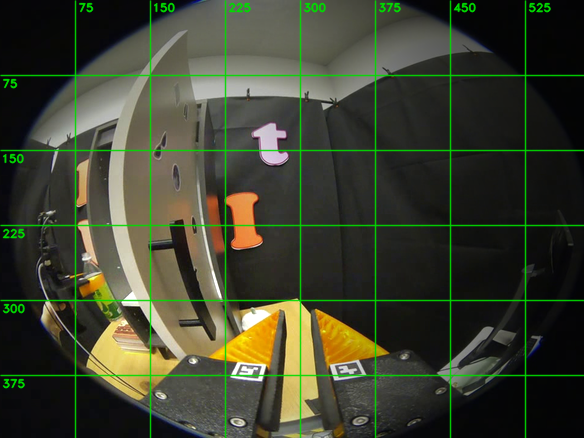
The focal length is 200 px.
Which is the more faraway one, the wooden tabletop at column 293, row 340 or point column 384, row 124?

Point column 384, row 124

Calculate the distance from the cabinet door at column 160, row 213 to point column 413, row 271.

0.325 meters

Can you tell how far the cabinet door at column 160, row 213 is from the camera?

0.063 meters

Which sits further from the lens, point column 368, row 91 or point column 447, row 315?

Point column 368, row 91

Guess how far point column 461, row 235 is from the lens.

0.184 meters

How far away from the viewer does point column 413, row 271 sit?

0.254 meters

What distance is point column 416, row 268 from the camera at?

0.251 meters

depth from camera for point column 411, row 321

0.247 meters

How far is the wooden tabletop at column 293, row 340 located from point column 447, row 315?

0.240 meters

